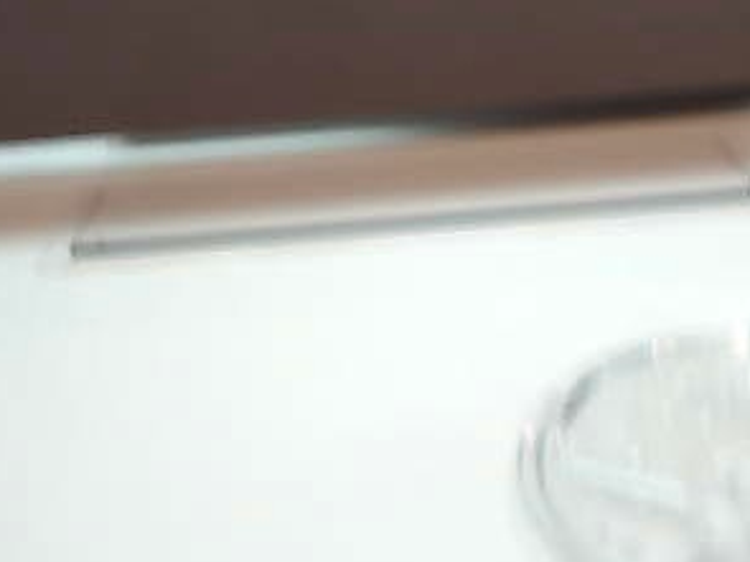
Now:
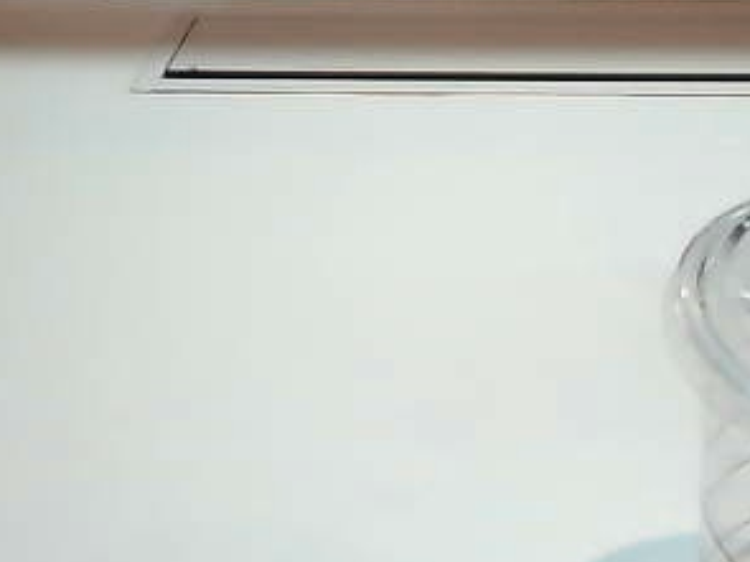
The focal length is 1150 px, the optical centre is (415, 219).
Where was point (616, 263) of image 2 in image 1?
[518, 403]
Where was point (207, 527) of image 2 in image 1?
out of view
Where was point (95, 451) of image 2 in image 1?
out of view
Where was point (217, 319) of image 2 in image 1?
[128, 504]
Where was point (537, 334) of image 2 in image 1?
[444, 485]
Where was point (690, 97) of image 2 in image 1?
[581, 228]
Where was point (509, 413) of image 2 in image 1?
out of view
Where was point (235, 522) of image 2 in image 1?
out of view
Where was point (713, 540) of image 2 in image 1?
out of view
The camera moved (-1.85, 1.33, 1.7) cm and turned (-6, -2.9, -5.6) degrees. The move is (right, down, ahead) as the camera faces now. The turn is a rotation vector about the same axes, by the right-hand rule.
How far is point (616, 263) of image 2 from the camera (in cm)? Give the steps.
Match in image 1: (518, 403)
Lens distortion: small
Corrected for the turn = (518, 403) rotated by (6, 2.9, 5.6) degrees = (563, 294)
Shift in x = 563 − 616 = -53 px
Pixels from centre = 563 − 415 = 148 px
Depth = (focal length × move right − pixels from centre × move ahead) / shift = (1150 × (-1.85) − 148 × 1.7) / (-53) = (-2127.5 − 251.6) / (-53) = -2379.1 / (-53) = 44.9 cm
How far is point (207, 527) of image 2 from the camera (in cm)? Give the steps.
Match in image 1: out of view, so can't triangulate
Estimated depth ≈ 32.6 cm
